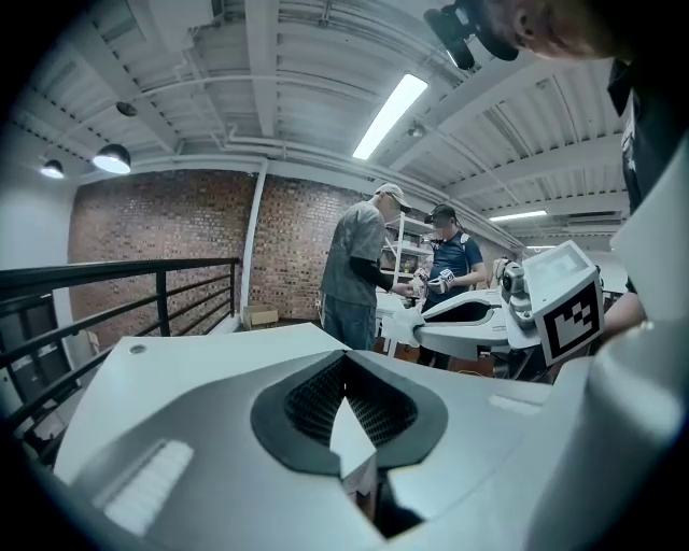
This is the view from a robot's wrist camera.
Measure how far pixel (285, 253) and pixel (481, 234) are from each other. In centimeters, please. Approx. 509.0 centimeters
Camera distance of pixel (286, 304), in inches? Approx. 100.6 inches
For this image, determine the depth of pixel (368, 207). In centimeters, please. Approx. 92.0 centimeters
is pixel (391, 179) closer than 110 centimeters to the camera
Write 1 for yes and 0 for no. 0
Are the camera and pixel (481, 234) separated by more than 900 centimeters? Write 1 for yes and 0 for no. 0
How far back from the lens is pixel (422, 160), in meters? Approx. 2.395 meters
